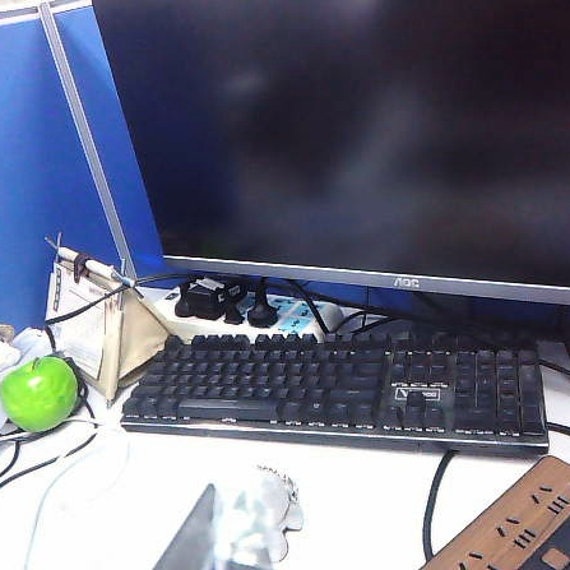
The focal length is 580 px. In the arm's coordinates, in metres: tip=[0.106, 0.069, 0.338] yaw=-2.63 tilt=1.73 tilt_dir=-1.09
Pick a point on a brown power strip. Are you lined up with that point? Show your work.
Brown power strip: pixel (531, 524)
Where the gripper would land if lowered straight down: below the image
Offset right in the image ≈ 0.137 m
Offset up in the image ≈ 0.243 m
Image right, in the arm's axes = (cos(yaw), sin(yaw)) = (cos(-2.63), sin(-2.63)) = (-0.872, -0.490)
Image up, in the arm's axes = (-sin(yaw), cos(yaw)) = (0.490, -0.872)
Move = offset right * image right + offset up * image up = 0.137 * (-0.872, -0.490) + 0.243 * (0.490, -0.872) = (0.000, -0.279) m
New position = tip + move = (0.106, 0.069) + (0.000, -0.279) = (0.106, -0.210) m
Distance to move = sqrt(0.000^2 + (-0.279)^2) = 0.279 m
Lined up (within 0.02 m)? 0.279 >= 0.02, so no
